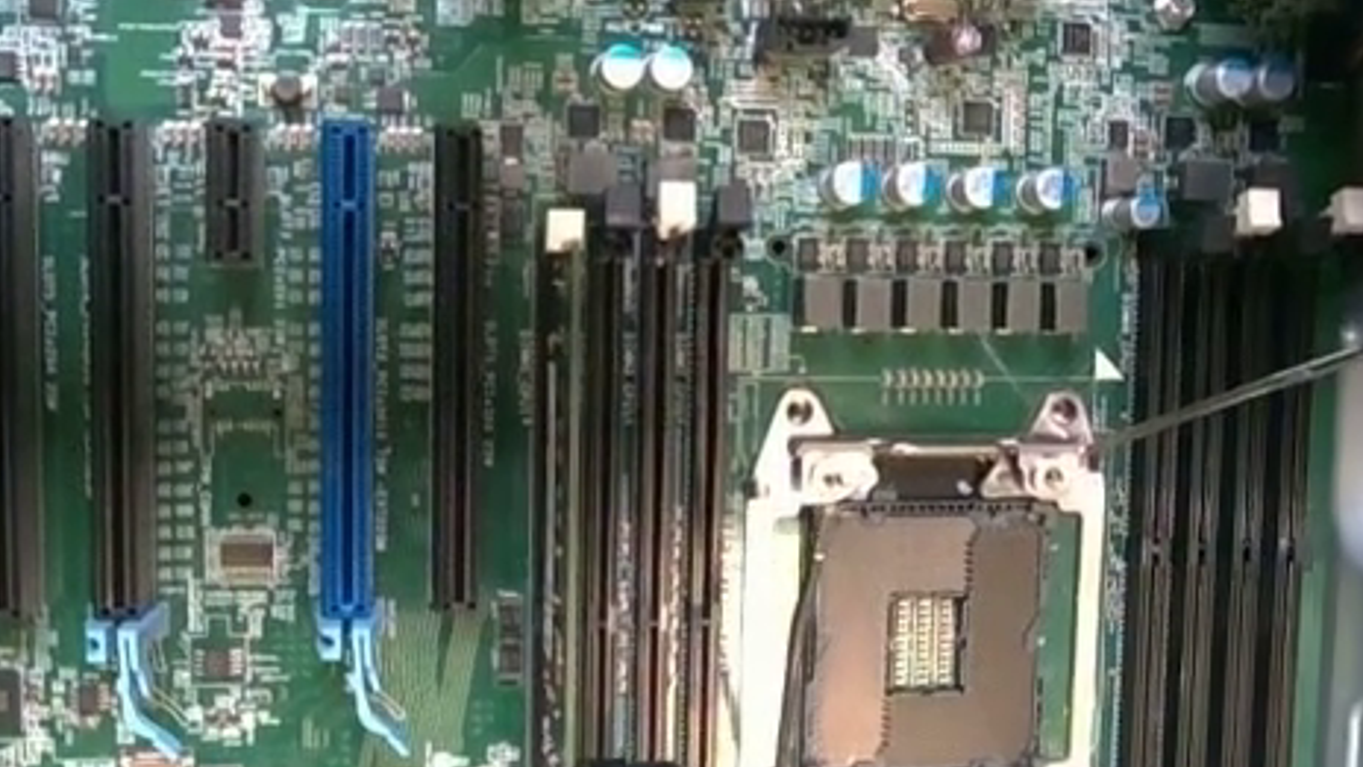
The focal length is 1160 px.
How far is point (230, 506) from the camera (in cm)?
21.7
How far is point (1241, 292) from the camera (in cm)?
23.4
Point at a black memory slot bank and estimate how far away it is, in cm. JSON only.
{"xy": [635, 495], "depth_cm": 22.4}
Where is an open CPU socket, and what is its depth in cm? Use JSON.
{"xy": [926, 642], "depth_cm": 23.4}
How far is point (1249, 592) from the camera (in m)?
0.240
